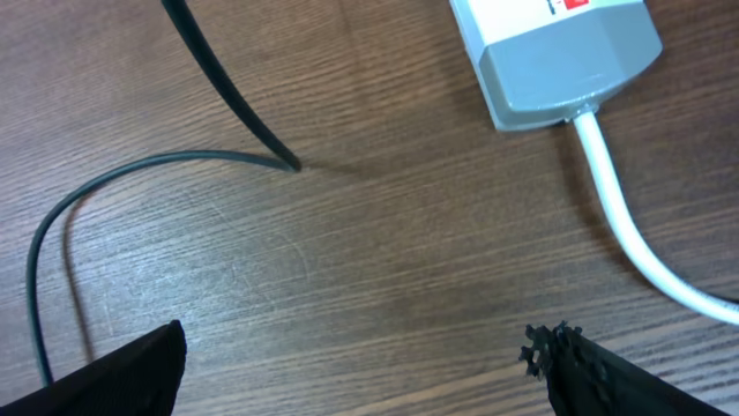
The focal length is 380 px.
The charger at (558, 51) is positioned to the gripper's right.
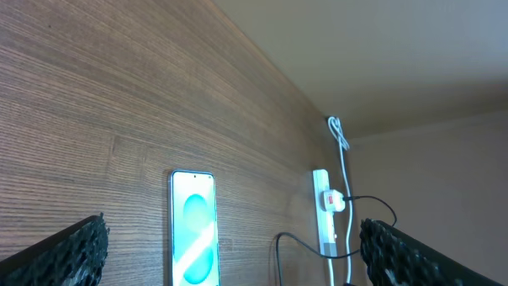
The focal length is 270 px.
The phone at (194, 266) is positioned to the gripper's left.
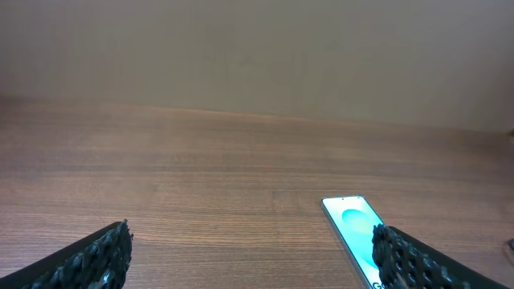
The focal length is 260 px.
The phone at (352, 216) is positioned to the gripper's right.
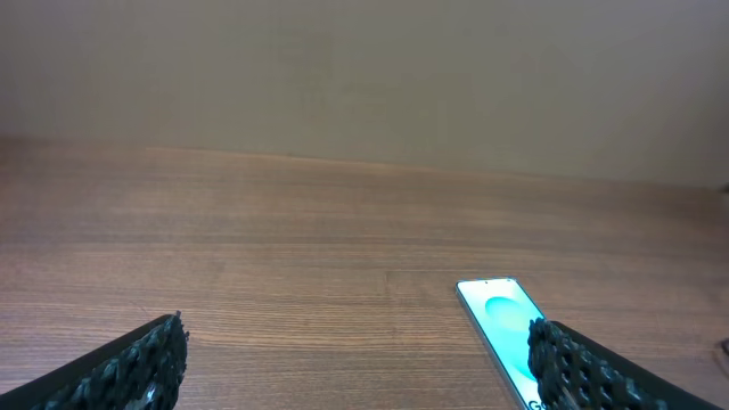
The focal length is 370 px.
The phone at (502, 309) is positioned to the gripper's right.
